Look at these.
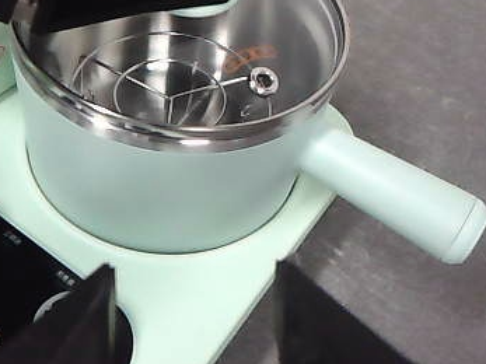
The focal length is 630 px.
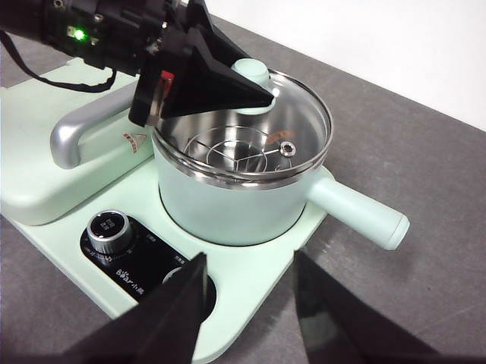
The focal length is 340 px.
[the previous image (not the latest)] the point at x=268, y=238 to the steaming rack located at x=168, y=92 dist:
0.093 metres.
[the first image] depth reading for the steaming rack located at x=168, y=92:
0.335 metres.
